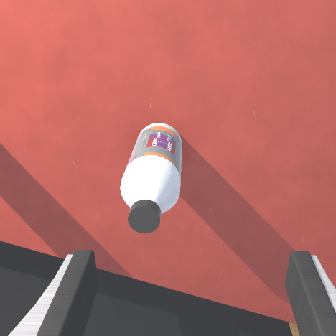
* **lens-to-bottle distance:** 35.5cm
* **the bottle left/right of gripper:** left
